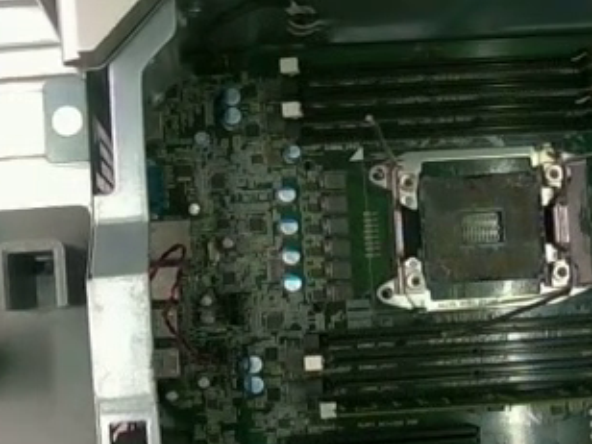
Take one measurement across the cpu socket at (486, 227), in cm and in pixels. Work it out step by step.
Physical span ≈ 7.7 cm
Opposite edges: (394, 233), (557, 223)
Span in the image = √((557 − 394)² + (233 − 223)²) = 163 px
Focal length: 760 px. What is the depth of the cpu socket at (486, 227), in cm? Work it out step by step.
Distance from the camera = focal length × physical span / span in the image = 760 × 7.7 / 163 = 35.9 cm
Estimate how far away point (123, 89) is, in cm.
22.4
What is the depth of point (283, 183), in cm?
35.9
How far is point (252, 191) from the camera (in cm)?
35.9
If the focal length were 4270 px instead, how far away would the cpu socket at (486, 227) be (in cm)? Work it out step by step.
Distance from the camera = focal length × physical span / span in the image = 4270 × 7.7 / 163 = 201.7 cm
